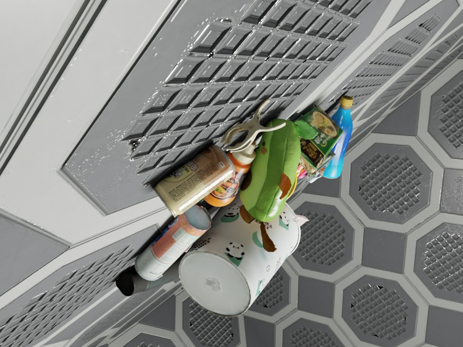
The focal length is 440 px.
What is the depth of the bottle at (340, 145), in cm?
113.5
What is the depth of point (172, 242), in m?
0.934
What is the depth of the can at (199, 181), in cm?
66.9
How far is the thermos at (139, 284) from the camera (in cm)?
117.1
